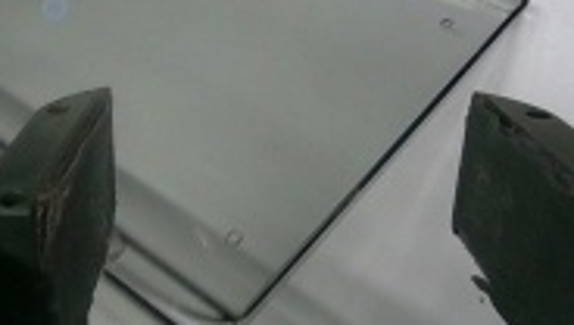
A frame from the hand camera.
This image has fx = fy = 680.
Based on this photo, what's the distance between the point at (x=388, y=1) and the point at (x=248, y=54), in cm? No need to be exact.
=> 4 cm
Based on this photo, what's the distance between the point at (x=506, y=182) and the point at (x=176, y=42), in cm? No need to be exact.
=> 14 cm
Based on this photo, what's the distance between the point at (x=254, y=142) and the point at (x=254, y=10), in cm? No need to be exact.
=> 5 cm
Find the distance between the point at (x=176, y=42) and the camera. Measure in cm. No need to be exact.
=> 21 cm
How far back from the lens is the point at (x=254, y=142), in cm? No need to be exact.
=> 19 cm
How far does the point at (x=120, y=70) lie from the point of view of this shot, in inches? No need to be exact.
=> 8 in
